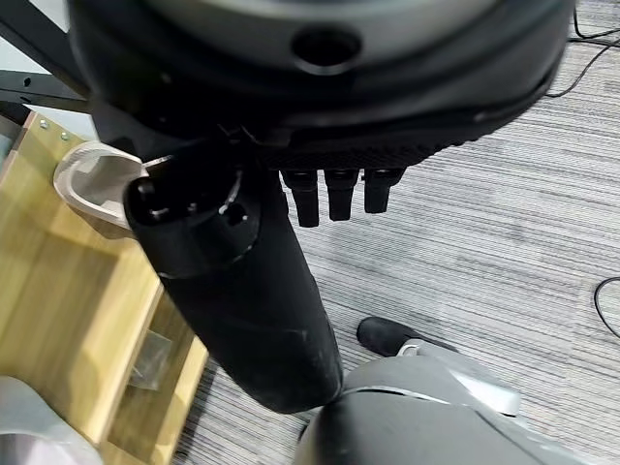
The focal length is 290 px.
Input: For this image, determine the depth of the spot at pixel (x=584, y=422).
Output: I'd estimate 46.9 cm.
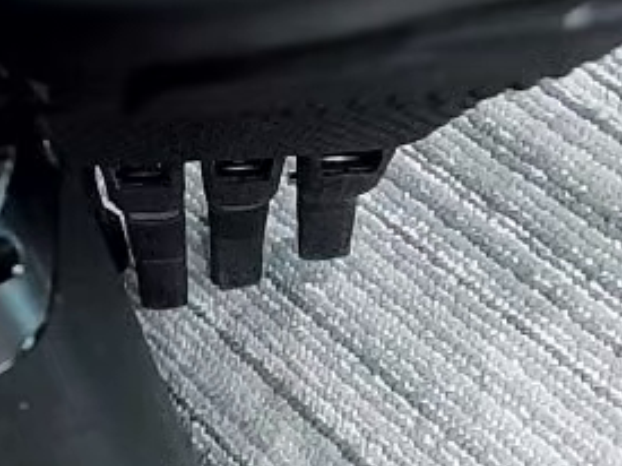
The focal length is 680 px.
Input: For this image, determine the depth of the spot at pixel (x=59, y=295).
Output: I'd estimate 6.4 cm.
